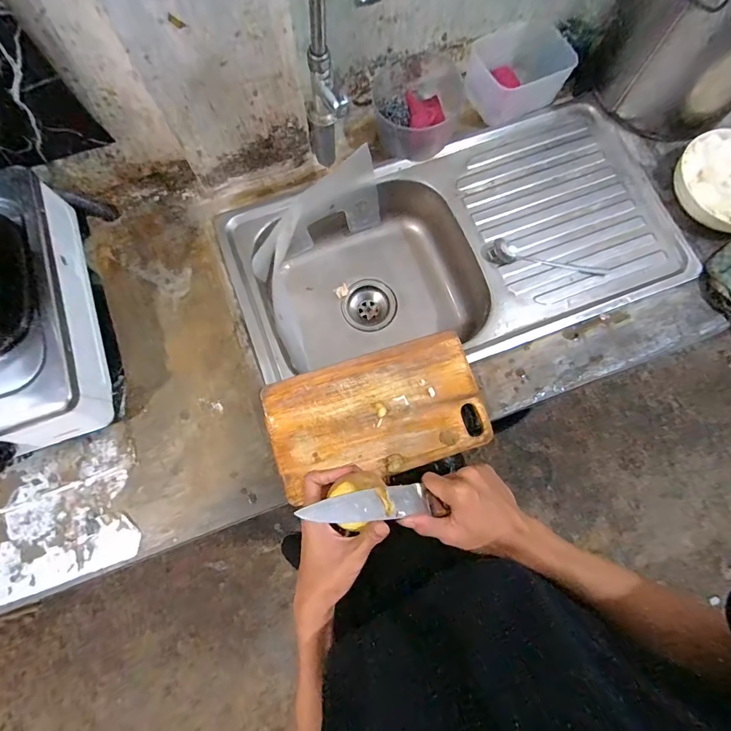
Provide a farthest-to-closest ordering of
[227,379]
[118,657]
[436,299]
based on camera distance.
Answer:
[118,657] > [436,299] > [227,379]

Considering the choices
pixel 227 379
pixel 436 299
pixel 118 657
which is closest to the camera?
pixel 227 379

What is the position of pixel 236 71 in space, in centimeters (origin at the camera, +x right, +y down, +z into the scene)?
(-16.6, -37.7, 50.2)

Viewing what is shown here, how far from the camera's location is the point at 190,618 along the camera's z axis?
1197mm

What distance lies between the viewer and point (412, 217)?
0.79 meters

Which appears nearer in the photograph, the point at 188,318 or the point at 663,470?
the point at 188,318

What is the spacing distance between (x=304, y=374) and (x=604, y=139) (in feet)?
2.25

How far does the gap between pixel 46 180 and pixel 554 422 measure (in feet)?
4.62

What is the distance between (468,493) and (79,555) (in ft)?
1.80

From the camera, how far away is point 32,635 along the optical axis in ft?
3.73

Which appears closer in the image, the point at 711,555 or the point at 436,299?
the point at 436,299

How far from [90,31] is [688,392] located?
1.71 m

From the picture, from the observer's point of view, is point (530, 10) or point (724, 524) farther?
point (724, 524)

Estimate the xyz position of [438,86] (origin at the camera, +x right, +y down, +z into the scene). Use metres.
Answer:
(0.133, -0.509, 0.714)

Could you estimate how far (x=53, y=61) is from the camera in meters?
0.48

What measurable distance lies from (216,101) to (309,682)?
0.69 meters

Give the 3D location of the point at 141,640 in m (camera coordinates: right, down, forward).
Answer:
(-0.670, 0.824, 1.170)

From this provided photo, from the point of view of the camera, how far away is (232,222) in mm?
655

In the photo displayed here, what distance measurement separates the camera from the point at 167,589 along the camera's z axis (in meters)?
1.23

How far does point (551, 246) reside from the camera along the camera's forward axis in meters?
0.66

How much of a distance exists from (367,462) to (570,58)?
0.75 metres

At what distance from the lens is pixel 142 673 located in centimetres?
113.9

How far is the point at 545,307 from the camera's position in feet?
2.11
